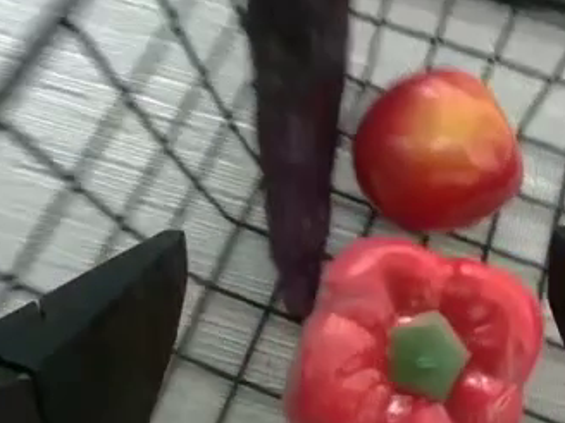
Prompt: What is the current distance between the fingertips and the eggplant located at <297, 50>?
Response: 9.6 centimetres

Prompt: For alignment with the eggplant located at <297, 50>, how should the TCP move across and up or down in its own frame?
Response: left by 2.0 centimetres; up by 2.6 centimetres

